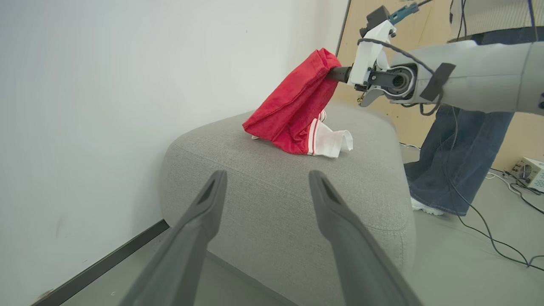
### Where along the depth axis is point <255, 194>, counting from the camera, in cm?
36.3 centimetres

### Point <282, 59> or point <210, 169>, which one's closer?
point <210, 169>

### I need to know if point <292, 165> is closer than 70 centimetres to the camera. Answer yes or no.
yes

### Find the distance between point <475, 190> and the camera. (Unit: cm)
72.9 centimetres

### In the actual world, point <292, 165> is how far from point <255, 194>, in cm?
8.3 centimetres

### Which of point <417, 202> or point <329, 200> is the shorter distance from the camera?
point <329, 200>

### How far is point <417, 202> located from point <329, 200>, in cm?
95.1 centimetres

